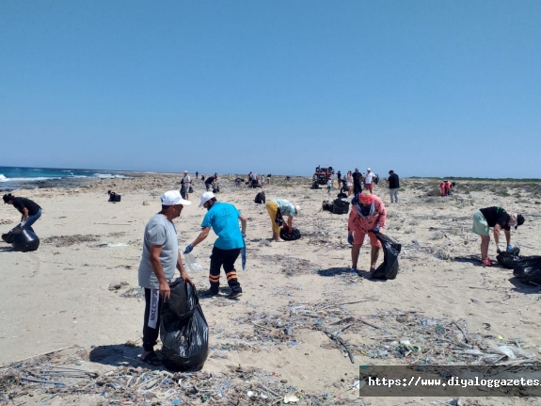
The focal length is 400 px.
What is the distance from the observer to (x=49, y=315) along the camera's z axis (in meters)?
5.23

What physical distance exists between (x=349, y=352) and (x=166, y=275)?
2134mm

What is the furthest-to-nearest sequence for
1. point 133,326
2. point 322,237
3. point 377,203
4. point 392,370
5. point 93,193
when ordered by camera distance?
point 93,193
point 322,237
point 377,203
point 133,326
point 392,370

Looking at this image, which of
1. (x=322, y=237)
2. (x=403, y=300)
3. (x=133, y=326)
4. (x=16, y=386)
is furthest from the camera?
(x=322, y=237)

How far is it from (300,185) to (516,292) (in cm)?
3000

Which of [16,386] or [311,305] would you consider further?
[311,305]

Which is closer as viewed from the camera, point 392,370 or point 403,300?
point 392,370

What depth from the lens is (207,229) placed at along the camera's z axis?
223 inches

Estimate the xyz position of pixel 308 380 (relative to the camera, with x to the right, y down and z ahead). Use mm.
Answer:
(356, 1686, 3813)

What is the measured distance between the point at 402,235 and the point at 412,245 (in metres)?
1.34

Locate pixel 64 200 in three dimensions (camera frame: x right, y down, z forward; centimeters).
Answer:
(-1171, -15, 2236)

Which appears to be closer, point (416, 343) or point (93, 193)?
point (416, 343)

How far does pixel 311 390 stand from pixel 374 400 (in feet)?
1.81

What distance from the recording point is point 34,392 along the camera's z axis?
3.29 meters

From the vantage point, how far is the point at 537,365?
4027 millimetres

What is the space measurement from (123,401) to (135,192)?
27.1 meters

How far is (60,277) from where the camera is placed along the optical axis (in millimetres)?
7085

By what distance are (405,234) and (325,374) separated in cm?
820

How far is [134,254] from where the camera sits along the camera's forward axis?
900 centimetres

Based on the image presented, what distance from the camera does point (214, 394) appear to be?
3.41 meters

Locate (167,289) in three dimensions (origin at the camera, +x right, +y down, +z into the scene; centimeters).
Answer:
(-95, 80, 365)

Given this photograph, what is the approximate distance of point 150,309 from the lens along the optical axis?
12.6 ft

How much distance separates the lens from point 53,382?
342cm
